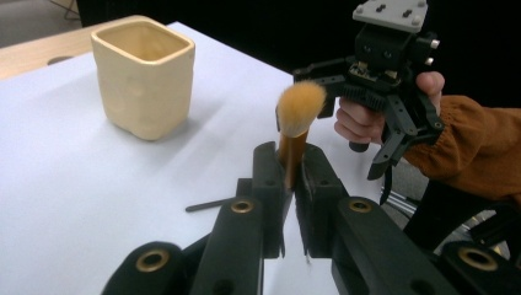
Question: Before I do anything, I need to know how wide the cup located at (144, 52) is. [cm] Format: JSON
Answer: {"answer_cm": 9.8}

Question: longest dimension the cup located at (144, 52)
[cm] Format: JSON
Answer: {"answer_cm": 13.9}

